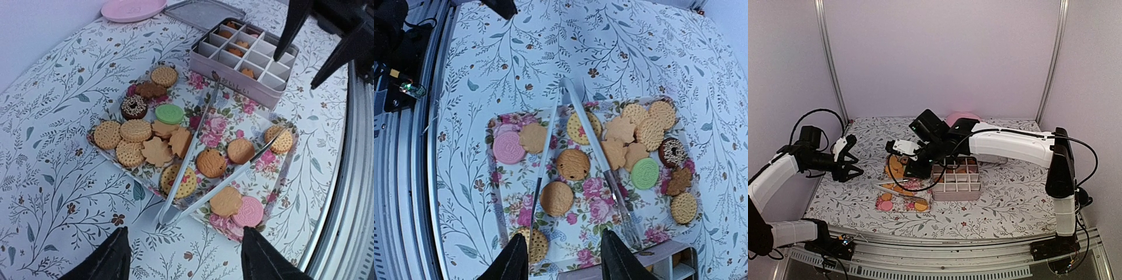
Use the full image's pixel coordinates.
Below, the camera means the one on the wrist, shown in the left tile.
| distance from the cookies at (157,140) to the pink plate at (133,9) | 46.7 cm |
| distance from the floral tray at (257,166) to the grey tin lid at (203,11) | 47.0 cm |
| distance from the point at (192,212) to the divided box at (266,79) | 24.8 cm |
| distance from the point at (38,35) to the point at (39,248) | 48.9 cm |
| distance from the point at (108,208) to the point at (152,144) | 10.9 cm |
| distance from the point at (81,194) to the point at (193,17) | 50.3 cm |
